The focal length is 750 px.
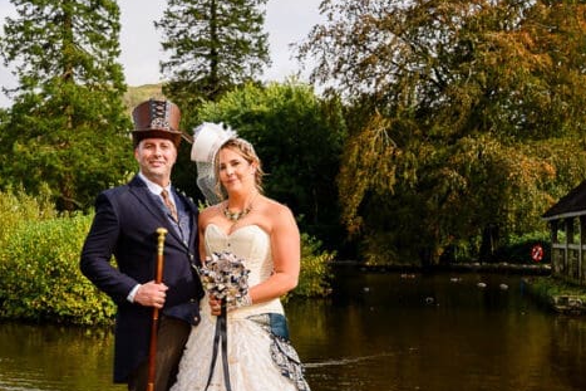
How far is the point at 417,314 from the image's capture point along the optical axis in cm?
2152

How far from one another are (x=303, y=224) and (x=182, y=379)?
118 ft

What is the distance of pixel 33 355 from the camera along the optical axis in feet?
49.2

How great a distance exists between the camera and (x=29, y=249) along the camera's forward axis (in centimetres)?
1977

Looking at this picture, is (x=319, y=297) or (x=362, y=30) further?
(x=362, y=30)

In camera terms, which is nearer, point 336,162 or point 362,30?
point 362,30

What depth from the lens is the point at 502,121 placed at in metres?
33.4

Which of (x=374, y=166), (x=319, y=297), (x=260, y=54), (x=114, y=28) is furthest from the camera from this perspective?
(x=260, y=54)

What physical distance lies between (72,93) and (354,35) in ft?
44.9

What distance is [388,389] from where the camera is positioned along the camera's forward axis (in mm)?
12299

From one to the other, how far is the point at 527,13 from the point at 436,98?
5.11 metres

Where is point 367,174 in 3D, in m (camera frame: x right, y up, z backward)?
(2.93, 0.86, -31.81)

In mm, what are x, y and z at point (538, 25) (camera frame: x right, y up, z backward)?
(10167, 7116, -33966)

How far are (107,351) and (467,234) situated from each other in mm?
22325

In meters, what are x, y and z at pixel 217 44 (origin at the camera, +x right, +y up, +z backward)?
(-5.71, 11.17, -55.95)

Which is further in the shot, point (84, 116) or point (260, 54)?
point (260, 54)

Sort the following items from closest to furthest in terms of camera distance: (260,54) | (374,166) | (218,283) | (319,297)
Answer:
(218,283)
(319,297)
(374,166)
(260,54)

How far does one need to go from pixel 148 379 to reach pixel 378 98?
30227mm

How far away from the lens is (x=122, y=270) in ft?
15.3

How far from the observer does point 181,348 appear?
463 cm

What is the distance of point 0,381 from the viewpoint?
491 inches

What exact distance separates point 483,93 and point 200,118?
755 inches

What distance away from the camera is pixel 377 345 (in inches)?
652
